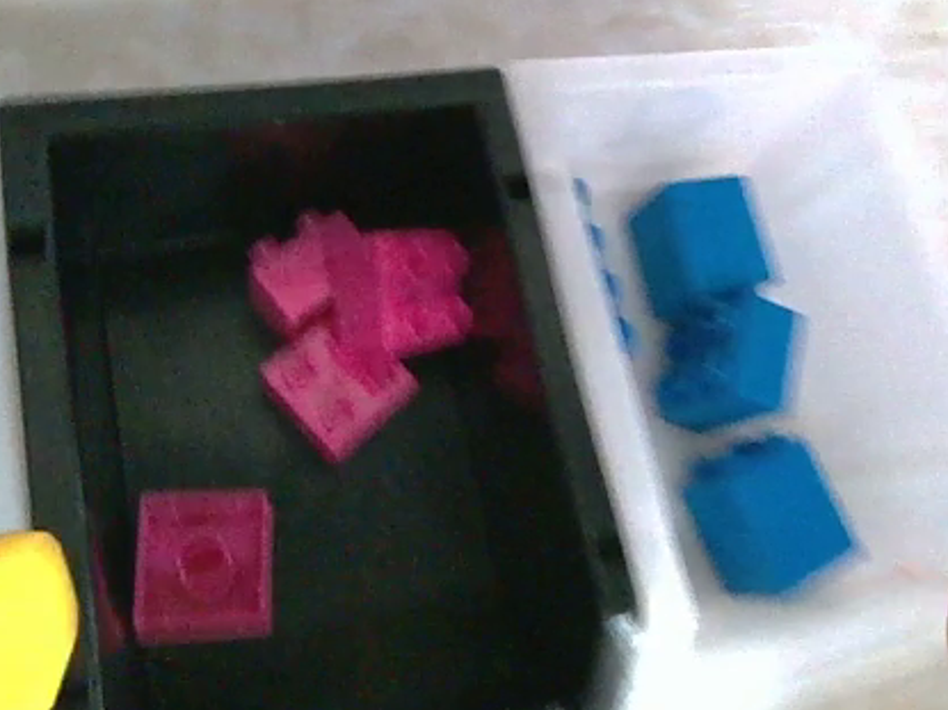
If air were blown at the pink lego seen at (206,542) from the photo's middle outward, which way would the pink lego seen at (206,542) be pushed, right or left?
a. left
b. right
=> a
If the camera swivels sideways, in which direction, left or right, is the pink lego seen at (206,542) lost before it is ever centred?
a. left
b. right
=> b
